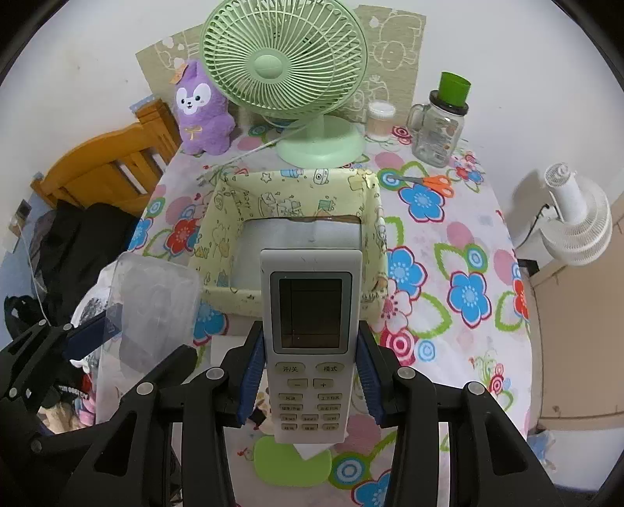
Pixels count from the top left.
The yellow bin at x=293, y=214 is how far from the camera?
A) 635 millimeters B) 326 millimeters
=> B
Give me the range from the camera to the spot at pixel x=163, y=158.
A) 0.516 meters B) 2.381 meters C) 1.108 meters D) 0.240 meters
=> A
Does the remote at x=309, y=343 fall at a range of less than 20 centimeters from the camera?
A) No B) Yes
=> B
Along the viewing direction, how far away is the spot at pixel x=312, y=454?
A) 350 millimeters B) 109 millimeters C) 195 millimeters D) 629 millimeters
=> C
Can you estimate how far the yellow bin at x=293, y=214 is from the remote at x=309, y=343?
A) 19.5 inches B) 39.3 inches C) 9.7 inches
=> C
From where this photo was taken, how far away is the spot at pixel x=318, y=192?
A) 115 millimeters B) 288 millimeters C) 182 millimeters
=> B
